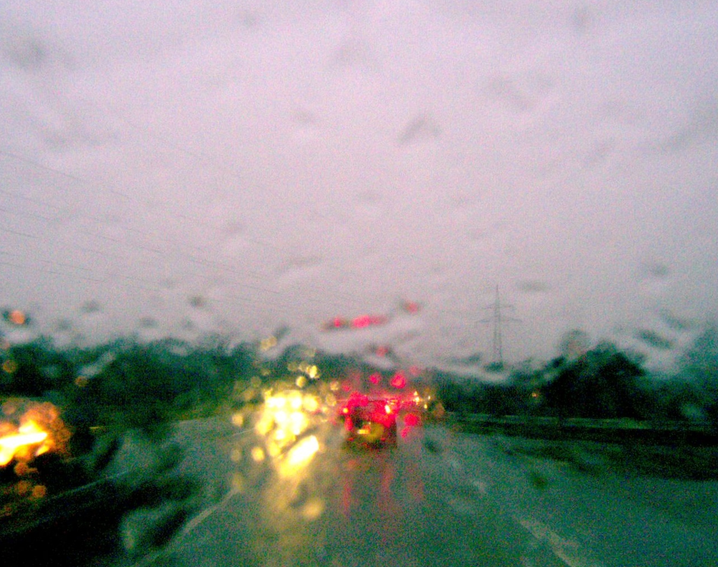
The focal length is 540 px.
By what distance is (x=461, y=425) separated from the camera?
23.6 metres

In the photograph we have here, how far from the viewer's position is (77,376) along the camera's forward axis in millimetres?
50129

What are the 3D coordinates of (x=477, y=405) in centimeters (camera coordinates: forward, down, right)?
(3071, 688, 682)

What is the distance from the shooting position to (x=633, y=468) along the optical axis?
10.6 metres

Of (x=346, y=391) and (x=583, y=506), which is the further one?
(x=346, y=391)

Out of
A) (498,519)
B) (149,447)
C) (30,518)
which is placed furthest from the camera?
(149,447)

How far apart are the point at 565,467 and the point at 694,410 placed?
13.0 m

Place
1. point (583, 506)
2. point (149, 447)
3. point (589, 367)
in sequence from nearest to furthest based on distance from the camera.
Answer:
point (583, 506) → point (149, 447) → point (589, 367)

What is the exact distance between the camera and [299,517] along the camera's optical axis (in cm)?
619

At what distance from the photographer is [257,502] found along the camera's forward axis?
279 inches

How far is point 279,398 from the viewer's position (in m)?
46.3

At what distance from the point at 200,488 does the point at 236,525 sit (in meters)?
2.11

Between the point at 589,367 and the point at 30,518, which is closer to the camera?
the point at 30,518

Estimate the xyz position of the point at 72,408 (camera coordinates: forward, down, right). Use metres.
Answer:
(11.97, 2.75, -6.51)

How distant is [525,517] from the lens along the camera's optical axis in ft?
20.3

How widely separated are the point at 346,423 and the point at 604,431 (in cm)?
1036

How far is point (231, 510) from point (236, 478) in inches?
80.8

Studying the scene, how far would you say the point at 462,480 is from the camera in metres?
9.04

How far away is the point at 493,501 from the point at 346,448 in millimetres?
6313

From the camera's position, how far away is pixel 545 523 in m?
5.96

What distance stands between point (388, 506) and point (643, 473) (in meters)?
6.51

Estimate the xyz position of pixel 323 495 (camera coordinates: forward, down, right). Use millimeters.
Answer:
(7515, 3013, -528)
